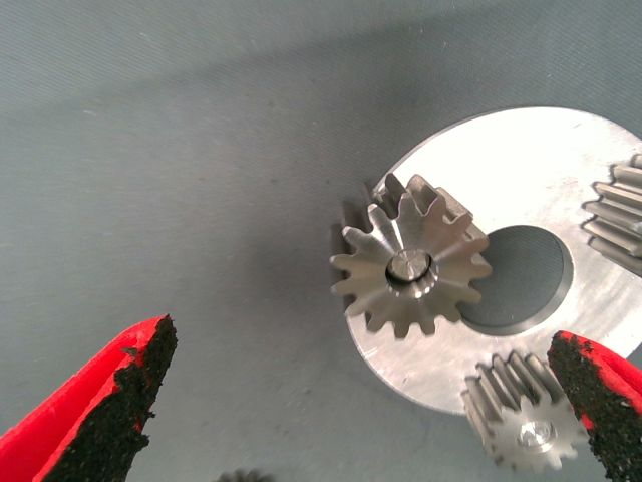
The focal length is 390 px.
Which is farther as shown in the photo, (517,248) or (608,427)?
(517,248)

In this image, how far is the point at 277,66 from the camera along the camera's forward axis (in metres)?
0.14

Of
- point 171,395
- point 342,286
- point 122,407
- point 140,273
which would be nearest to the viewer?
point 122,407

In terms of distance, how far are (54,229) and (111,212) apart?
0.084 ft

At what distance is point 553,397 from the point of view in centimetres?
16.0

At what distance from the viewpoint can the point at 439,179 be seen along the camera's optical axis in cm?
15.0

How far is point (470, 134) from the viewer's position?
0.476 feet

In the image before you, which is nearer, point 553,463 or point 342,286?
point 342,286

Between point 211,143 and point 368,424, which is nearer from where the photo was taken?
point 211,143

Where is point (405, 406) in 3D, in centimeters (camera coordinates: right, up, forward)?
(3.9, -8.1, 19.7)

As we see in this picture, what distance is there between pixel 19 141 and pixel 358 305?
0.460 feet

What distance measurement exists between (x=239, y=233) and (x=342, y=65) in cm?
7.6

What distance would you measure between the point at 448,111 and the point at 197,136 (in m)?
0.10

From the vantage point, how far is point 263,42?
13.8 centimetres

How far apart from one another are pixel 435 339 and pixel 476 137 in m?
0.09

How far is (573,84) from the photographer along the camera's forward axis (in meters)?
0.14

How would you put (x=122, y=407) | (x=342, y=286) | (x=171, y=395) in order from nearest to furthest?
1. (x=122, y=407)
2. (x=342, y=286)
3. (x=171, y=395)

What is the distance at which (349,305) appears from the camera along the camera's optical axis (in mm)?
133

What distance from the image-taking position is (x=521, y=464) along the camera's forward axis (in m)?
0.17

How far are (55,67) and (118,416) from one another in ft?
0.42

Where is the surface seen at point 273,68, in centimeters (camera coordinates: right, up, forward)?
(-2.0, 6.4, 14.1)

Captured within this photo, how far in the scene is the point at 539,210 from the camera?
15.6 centimetres

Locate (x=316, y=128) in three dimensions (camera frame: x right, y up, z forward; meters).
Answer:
(-0.004, 0.045, 0.148)
